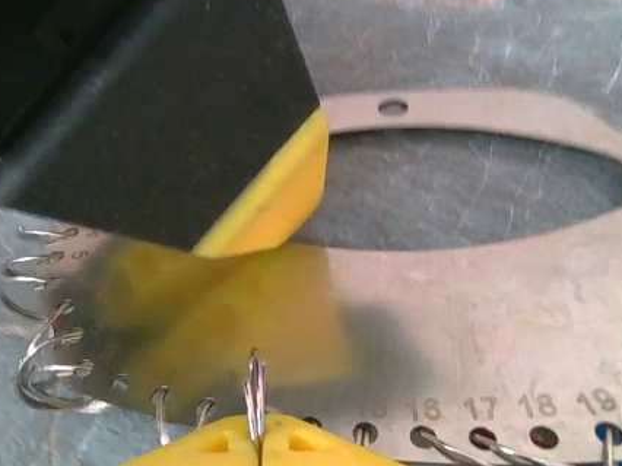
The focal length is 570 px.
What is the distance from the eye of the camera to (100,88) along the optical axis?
3.24 inches

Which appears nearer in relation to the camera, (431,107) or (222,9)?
(222,9)

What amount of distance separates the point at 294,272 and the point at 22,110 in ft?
0.262

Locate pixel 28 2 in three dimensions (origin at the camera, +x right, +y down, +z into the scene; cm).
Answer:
(-4.0, -3.3, 7.7)

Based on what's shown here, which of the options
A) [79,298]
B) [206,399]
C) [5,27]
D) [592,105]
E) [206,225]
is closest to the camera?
[5,27]

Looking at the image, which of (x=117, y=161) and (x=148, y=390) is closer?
(x=117, y=161)

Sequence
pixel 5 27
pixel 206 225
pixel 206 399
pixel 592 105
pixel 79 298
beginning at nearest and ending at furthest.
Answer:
pixel 5 27 → pixel 206 225 → pixel 206 399 → pixel 79 298 → pixel 592 105

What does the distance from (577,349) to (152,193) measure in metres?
0.091

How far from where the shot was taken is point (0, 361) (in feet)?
0.480

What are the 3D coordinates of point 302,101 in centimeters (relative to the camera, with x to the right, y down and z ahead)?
(-0.2, -2.3, 10.0)

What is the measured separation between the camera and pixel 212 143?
0.095 metres

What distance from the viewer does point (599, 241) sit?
140 mm

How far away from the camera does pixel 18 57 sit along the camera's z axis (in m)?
0.079

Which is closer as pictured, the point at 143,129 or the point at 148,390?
the point at 143,129

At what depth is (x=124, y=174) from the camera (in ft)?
0.295

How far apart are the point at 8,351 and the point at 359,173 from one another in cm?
10.9

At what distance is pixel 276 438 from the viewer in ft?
0.264

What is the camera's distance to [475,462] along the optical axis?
111 millimetres

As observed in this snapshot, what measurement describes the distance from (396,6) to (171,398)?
15.6 centimetres

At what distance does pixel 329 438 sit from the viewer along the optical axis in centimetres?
8.1

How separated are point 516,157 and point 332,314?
70mm

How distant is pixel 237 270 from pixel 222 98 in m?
0.064

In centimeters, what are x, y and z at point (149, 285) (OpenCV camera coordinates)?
(-4.2, 1.4, 14.6)
